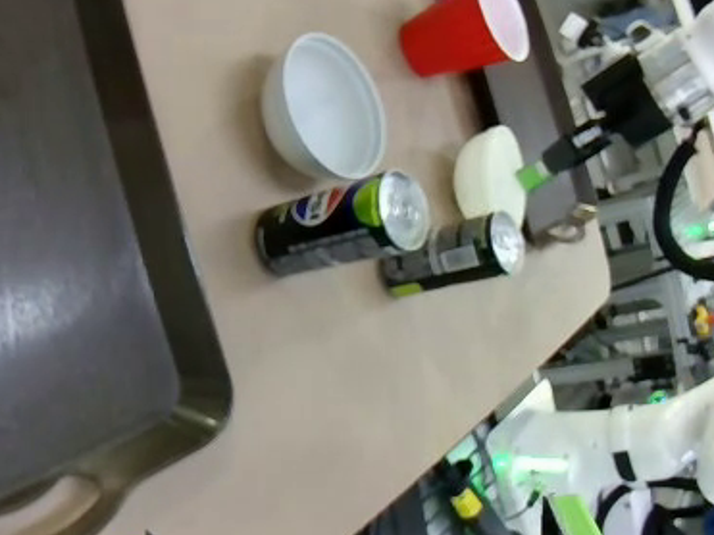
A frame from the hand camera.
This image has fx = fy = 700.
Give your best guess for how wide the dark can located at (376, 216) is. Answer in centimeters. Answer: 5.0
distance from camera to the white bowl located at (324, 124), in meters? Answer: 0.569
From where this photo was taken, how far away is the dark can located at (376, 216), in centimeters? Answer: 43.7
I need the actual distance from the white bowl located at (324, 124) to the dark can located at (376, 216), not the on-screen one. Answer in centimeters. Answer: 16.0
